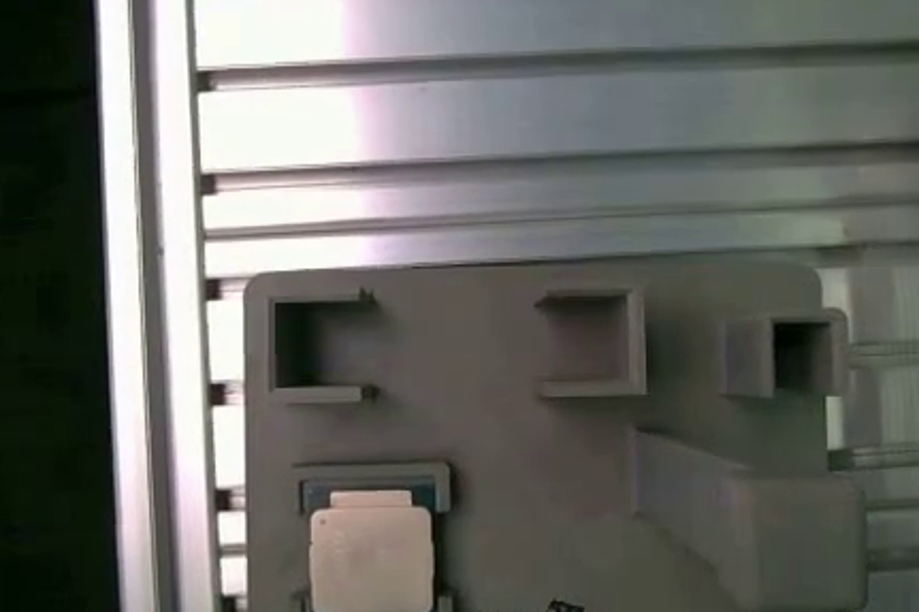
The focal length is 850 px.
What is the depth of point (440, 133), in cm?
32.5
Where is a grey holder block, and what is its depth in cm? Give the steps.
Pixel: (781, 538)
Edge pixels: (731, 597), (758, 474)
Apparent span = √((758 − 731)² + (597 − 474)²) = 126 px
True span ≈ 2.7 cm
Depth = focal length × true span / apparent span = 850 × 2.7 / 126 = 18.2 cm
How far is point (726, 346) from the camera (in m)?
0.312
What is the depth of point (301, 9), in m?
0.325
